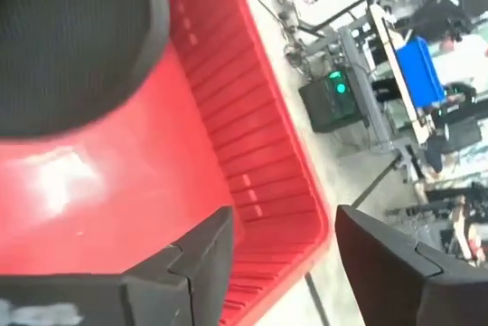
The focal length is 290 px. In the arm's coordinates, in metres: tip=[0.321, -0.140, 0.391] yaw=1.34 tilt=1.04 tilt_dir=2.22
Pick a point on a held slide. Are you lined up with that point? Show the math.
Held slide: pixel (59, 62)
Spot straight below the gripper: (29, 257)
Gap right in the image ≈ -0.075 m (measured parallel to the ground, though from here the point appears right of the landing spot)
Gap up in the image ≈ 0.044 m
Image right, in the arm's axes = (cos(yaw), sin(yaw)) = (cos(1.34), sin(1.34)) = (0.229, 0.973)
Image up, in the arm's axes = (-sin(yaw), cos(yaw)) = (-0.973, 0.229)
Move = gap right × image right + gap up × image up = -0.075 × (0.229, 0.973) + 0.044 × (-0.973, 0.229) = (-0.060, -0.063) m
New position = tip + move = (0.321, -0.140) + (-0.060, -0.063) = (0.261, -0.203) m
Distance to move = √((-0.060)² + (-0.063)²) = 0.087 m
Lined up (within 0.02 m)? 0.087 ≥ 0.02, so no
